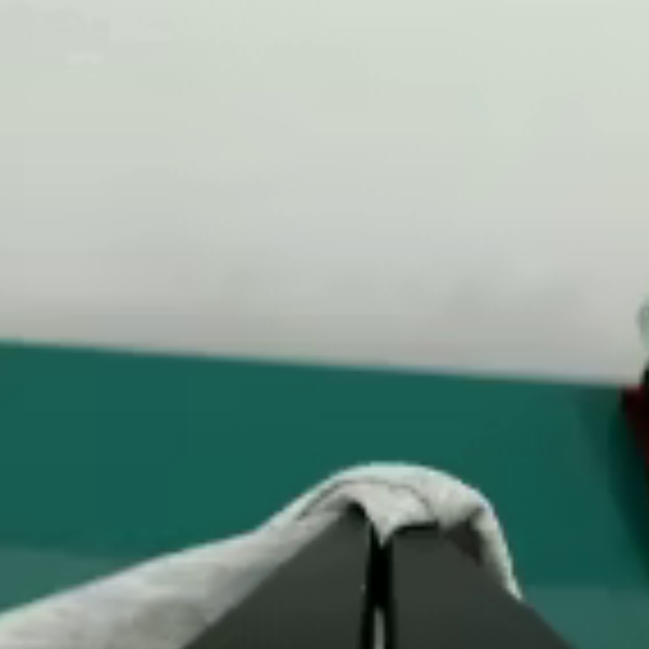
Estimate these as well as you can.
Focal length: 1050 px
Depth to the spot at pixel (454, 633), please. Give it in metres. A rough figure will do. 0.11
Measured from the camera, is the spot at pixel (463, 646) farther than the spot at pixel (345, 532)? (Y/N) N
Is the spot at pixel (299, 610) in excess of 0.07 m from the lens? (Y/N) Y
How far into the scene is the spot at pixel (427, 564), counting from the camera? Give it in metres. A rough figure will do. 0.13
